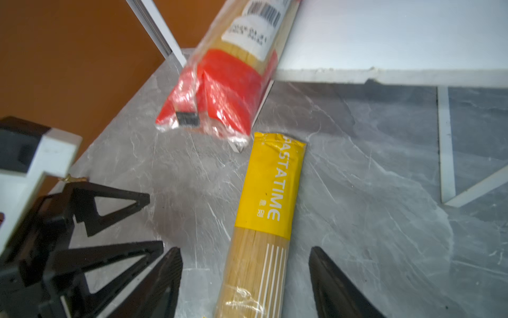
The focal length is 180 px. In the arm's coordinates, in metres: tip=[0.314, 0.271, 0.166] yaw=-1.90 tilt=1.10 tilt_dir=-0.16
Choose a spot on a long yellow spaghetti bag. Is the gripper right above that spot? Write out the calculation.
Long yellow spaghetti bag: at (254, 270)
Going straight down, the gripper lands at: (284, 273)
Gap right in the image ≈ -0.031 m
Gap up in the image ≈ 0.002 m
Image right, in the arm's axes = (cos(yaw), sin(yaw)) = (cos(-1.90), sin(-1.90)) = (-0.323, -0.946)
Image up, in the arm's axes = (-sin(yaw), cos(yaw)) = (0.946, -0.323)
Move = gap right * image right + gap up * image up = -0.031 * (-0.323, -0.946) + 0.002 * (0.946, -0.323) = (0.012, 0.029) m
Goal = tip + move = (0.314, 0.271) + (0.012, 0.029) = (0.326, 0.300) m
Length of the move = sqrt(0.012^2 + 0.029^2) = 0.031 m
Lined up (within 0.02 m)? 0.031 >= 0.02, so no
